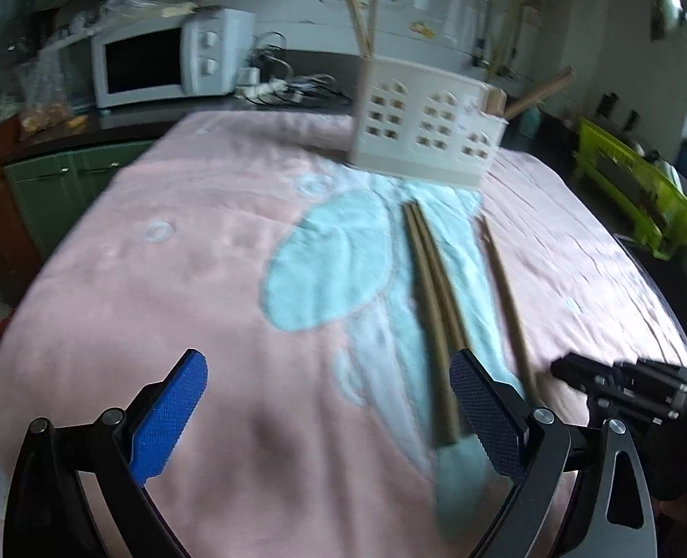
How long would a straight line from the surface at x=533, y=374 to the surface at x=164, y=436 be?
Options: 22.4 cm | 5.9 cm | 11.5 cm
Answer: 22.4 cm
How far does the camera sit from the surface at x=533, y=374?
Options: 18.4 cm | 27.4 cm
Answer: 18.4 cm
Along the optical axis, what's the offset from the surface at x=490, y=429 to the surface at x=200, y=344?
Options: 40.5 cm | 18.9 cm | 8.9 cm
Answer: 8.9 cm
